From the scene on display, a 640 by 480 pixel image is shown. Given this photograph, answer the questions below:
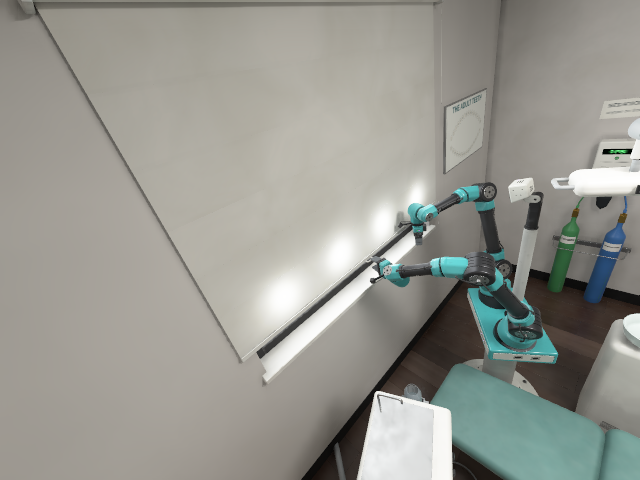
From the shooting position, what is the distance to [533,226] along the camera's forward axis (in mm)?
1164

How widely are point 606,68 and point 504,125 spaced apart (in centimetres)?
63.7

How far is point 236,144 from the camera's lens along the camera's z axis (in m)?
0.865

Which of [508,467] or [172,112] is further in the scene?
[508,467]

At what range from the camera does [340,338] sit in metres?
1.554

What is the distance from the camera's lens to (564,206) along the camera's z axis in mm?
2249

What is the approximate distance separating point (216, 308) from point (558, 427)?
175.9cm

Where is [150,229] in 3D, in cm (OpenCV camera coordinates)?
(-50.5, -3.1, 76.8)

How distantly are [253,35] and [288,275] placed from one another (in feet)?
2.874

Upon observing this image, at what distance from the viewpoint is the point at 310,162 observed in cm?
108.7

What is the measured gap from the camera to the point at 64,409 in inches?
28.73

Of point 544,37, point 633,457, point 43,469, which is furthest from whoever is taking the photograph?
point 544,37

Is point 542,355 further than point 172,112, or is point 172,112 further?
point 542,355

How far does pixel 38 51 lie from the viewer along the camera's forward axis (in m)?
0.555

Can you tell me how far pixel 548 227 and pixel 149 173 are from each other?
311.1 centimetres

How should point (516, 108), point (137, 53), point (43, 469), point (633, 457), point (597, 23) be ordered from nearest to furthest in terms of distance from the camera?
point (137, 53), point (43, 469), point (633, 457), point (597, 23), point (516, 108)

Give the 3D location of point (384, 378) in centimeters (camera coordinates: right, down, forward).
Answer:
(52.2, 112.0, 208.4)

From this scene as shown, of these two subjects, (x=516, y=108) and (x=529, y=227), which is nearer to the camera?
(x=529, y=227)

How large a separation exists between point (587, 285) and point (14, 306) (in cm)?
357.7

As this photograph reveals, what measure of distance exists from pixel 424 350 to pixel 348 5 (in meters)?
2.437

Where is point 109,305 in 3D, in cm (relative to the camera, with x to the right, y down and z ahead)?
(-60.8, 18.9, 74.4)

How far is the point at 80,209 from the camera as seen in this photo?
65.6 centimetres

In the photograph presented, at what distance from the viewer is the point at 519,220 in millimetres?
2556
